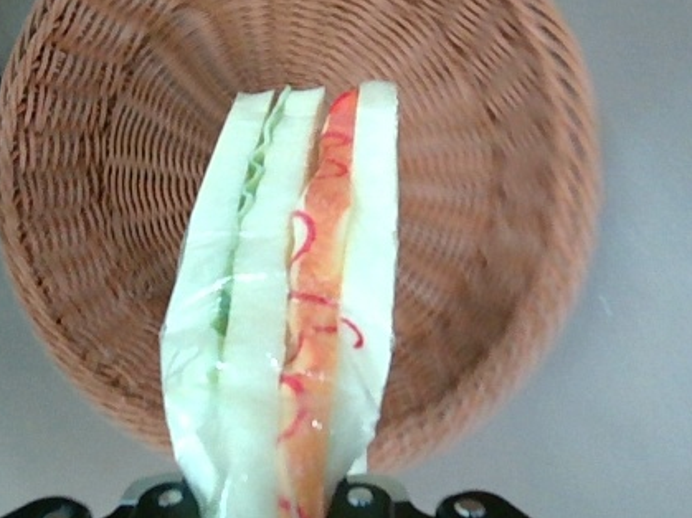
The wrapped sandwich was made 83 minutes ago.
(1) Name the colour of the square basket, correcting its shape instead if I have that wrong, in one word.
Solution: Round
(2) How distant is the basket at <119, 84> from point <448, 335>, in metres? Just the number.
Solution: 0.223
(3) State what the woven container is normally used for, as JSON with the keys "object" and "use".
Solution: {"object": "wicker basket", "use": "holding or carrying items such as food"}
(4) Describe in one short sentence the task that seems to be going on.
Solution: The gripper seems to be moving a wrapped sandwich into or out of a wicker basket.
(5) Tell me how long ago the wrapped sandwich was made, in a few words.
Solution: 83 minutes ago
